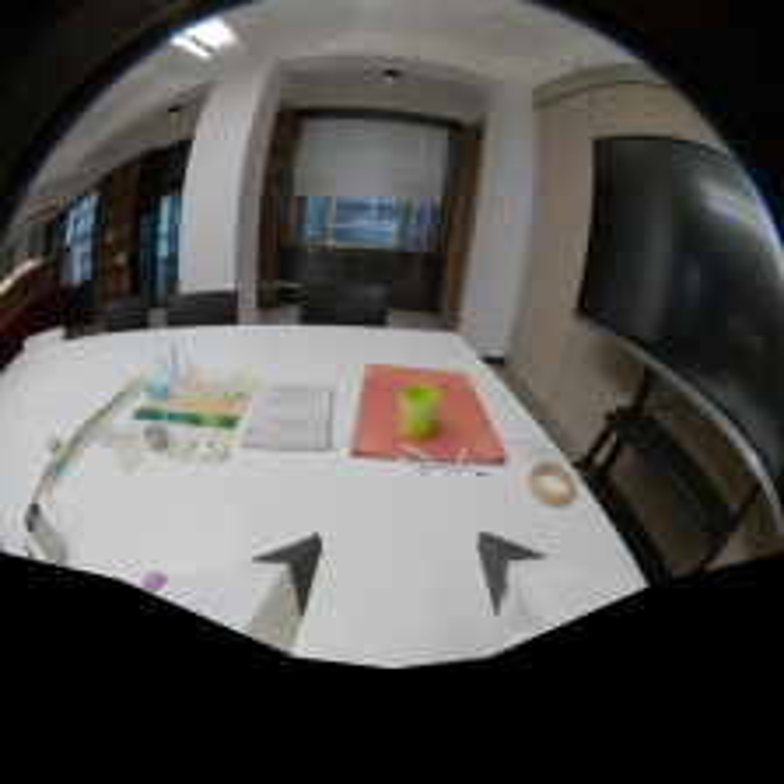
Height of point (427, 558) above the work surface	0.000 metres
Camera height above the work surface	0.362 metres
